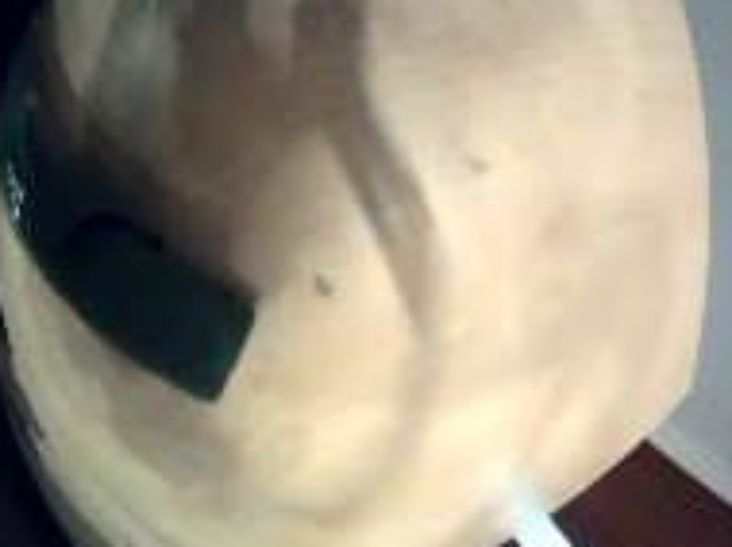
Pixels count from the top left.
### Depth estimate for point (714, 59), please. Reply in plain English.
Looks like 149 mm.

### please estimate depth for point (468, 256)
Reply in plain English.
About 92 mm from the camera.

### Which is nearer to the camera, would you say: point (602, 271) or point (256, 90)? Reply in plain English.
Point (256, 90) is nearer the lens.

